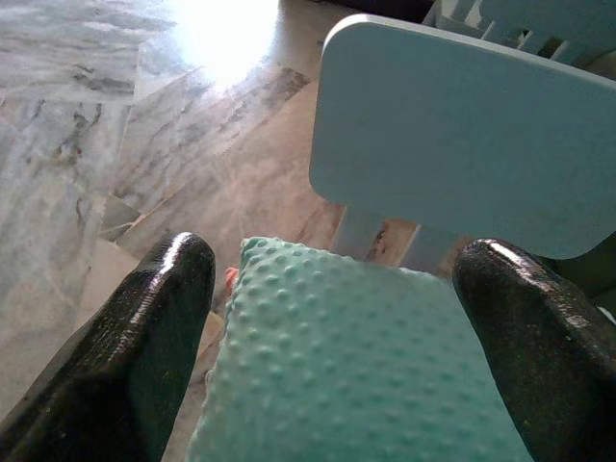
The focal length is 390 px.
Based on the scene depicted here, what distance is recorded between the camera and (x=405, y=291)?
0.411 m

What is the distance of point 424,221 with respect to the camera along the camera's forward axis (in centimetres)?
46.4

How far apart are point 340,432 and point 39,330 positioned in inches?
28.75

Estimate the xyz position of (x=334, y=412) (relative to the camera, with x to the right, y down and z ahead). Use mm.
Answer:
(17, 146, 319)

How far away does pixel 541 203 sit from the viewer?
0.429 metres

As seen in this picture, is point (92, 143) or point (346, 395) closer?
point (346, 395)

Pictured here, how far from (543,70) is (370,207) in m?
0.210

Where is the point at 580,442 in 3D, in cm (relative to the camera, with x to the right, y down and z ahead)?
(4.3, 3.4, 6.4)

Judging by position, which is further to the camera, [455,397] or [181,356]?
[455,397]

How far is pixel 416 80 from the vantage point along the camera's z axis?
1.176 ft

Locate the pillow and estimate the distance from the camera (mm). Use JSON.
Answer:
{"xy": [356, 374], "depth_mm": 339}

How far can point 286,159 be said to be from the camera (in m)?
1.175

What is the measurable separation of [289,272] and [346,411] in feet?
0.467

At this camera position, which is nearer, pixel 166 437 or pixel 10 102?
pixel 166 437

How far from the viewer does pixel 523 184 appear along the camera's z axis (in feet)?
1.364

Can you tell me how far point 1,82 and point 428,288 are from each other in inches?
52.14

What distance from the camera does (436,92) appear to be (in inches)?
14.32

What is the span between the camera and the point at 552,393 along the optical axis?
69 millimetres
